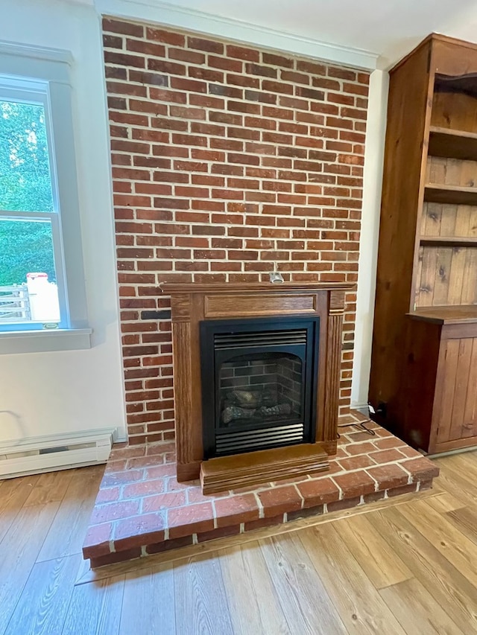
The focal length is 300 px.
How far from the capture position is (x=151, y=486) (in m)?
1.51

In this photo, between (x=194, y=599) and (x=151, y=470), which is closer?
(x=194, y=599)

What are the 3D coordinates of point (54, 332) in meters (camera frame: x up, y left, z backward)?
(-0.08, 1.03, -1.70)

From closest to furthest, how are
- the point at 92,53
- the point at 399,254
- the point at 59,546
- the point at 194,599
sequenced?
the point at 194,599, the point at 59,546, the point at 92,53, the point at 399,254

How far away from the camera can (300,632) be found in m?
1.02

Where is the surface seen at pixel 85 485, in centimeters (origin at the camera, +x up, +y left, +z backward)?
(-94, 86, -169)

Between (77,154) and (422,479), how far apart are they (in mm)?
2578

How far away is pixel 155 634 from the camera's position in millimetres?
1013

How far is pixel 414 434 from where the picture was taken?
1.98 meters

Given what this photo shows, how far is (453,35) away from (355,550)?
2784 mm

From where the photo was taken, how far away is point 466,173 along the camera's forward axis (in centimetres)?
220

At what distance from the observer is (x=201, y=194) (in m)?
1.76

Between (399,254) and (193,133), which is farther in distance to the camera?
(399,254)

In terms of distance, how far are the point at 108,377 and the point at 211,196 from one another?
1248 mm

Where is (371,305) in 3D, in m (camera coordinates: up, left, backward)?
(0.09, -0.99, -2.25)

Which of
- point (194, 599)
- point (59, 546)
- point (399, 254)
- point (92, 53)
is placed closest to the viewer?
point (194, 599)

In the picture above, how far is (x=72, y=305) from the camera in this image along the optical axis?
1743mm

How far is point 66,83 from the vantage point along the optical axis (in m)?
1.57

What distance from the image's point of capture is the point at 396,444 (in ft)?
6.17

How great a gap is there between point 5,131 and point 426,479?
2.95 metres

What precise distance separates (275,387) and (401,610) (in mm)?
1000

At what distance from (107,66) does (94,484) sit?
7.33 feet
